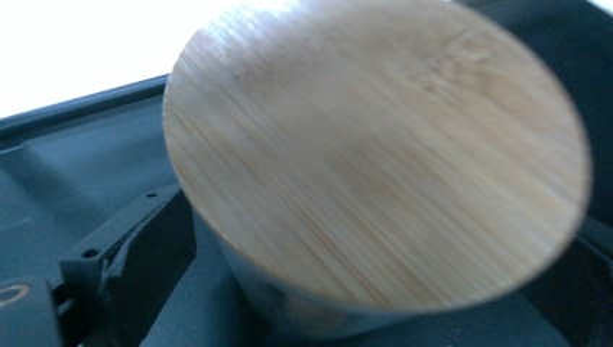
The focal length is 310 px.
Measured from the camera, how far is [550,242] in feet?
0.141

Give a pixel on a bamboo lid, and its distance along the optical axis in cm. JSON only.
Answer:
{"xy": [376, 145], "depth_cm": 4.9}

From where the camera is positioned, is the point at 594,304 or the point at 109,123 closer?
the point at 594,304

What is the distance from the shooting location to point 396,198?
4.5 cm

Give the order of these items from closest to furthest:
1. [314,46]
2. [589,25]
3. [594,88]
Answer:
[314,46], [594,88], [589,25]

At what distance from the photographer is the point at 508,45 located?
0.063 meters

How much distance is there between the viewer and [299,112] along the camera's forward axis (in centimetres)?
5.2

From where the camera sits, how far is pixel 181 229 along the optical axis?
3.21 inches

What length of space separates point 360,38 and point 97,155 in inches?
5.31

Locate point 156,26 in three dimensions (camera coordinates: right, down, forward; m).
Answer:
(-0.102, -0.100, 0.211)

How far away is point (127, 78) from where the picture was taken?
184 millimetres

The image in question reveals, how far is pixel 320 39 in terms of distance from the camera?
0.061 m

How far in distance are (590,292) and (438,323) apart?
64mm

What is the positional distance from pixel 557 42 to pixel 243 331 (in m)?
0.263

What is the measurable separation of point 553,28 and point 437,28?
0.228m

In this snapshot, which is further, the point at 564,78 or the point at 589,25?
the point at 589,25

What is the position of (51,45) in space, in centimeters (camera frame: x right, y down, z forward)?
(-16.1, -8.1, 19.6)

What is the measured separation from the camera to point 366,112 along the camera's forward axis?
53 mm
